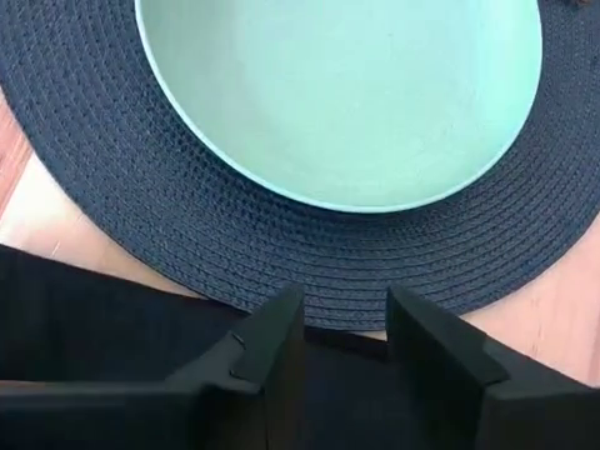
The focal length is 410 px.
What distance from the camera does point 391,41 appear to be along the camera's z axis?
227 millimetres

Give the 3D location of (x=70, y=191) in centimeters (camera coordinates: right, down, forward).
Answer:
(-10.4, -1.5, 18.6)

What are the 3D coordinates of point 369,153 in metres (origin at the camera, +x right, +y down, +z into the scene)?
(0.036, -0.038, 0.212)

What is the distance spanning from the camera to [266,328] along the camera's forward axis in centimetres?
7.6

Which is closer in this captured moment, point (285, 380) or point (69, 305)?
point (285, 380)

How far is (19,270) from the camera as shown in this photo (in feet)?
0.546

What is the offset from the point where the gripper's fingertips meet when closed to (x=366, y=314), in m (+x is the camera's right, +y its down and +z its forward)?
(0.021, 0.025, 0.093)

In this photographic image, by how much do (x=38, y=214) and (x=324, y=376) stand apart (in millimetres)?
150

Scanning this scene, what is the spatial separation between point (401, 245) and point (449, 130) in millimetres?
68

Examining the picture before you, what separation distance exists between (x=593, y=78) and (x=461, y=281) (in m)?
0.163

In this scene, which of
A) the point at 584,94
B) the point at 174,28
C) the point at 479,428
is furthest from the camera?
the point at 584,94

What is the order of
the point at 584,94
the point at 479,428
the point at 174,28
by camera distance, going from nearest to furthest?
1. the point at 479,428
2. the point at 174,28
3. the point at 584,94

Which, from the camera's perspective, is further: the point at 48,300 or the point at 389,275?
the point at 389,275

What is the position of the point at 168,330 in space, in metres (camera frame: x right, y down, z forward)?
(-0.058, 0.047, 0.179)

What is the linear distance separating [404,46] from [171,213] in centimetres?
15.7

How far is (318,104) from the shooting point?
0.213 m

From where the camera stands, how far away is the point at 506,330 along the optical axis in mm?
216

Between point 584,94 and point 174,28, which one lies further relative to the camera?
point 584,94

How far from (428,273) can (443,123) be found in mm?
82

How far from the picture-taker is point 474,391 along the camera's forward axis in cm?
6.0

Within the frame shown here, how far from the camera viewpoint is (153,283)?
186 millimetres

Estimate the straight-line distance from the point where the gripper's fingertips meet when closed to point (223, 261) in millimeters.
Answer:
97

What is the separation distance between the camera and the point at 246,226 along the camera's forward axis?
197 millimetres

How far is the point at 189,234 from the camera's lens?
0.192 m

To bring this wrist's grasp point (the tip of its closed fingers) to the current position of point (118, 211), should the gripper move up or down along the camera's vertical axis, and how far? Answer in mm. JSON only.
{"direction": "up", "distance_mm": 26}

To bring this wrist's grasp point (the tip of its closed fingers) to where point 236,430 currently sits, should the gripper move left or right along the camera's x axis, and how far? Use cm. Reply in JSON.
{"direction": "left", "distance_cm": 1.9}

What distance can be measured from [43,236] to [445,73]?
8.74 inches
